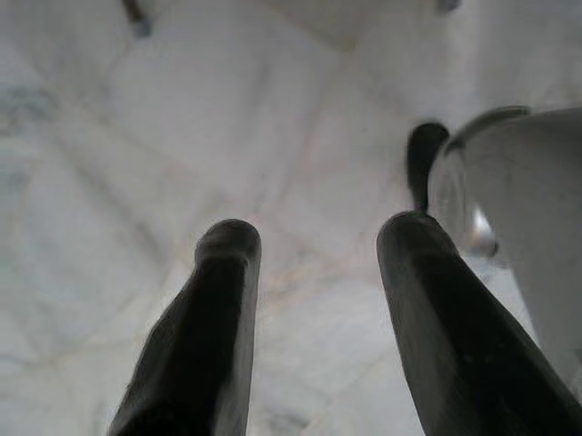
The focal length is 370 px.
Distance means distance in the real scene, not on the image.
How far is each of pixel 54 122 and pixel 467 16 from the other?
25.18 inches

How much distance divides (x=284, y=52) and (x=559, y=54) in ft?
1.233

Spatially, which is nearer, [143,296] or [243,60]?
[243,60]

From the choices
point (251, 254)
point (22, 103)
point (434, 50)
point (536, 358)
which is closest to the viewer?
point (536, 358)

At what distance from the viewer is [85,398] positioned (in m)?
0.713

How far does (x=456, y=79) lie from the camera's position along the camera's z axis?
520 millimetres

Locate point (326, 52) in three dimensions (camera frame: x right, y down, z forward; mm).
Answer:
(45, -235, 528)

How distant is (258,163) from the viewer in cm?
57.2

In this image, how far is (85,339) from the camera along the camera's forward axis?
2.219 feet

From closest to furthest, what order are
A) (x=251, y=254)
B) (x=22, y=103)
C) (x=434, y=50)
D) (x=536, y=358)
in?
(x=536, y=358), (x=251, y=254), (x=434, y=50), (x=22, y=103)

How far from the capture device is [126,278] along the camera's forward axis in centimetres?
63.8

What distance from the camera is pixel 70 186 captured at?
614mm

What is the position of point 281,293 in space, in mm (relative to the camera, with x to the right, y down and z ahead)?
(-21, 127, 612)

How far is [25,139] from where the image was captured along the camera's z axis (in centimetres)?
60.4

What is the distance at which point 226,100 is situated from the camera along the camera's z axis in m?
0.555

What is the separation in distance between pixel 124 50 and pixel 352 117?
35.5 cm

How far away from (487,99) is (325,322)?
418 millimetres

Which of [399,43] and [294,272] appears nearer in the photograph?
[399,43]

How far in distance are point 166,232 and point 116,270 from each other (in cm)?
12.0

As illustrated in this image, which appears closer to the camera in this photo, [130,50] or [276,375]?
[130,50]

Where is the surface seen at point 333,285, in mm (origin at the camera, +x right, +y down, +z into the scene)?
(63, 112, 601)

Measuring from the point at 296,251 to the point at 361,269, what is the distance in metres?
0.108

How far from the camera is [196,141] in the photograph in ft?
1.880
